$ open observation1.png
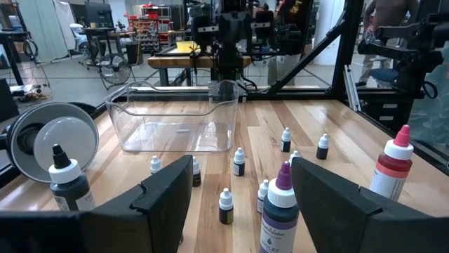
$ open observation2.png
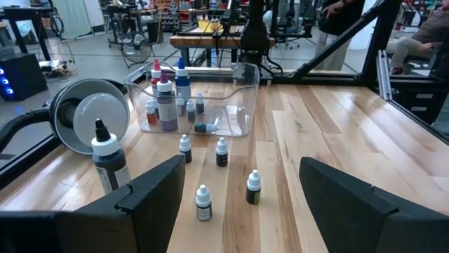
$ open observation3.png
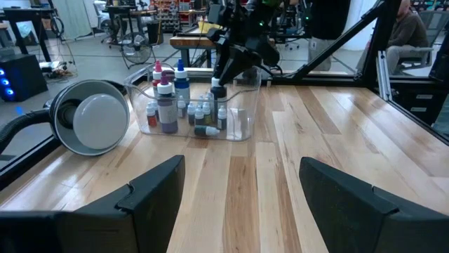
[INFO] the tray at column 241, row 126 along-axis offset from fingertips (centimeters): 30.6
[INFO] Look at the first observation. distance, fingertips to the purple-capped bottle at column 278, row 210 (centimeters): 9.1
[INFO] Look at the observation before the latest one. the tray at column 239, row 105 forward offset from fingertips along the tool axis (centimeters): 29.4
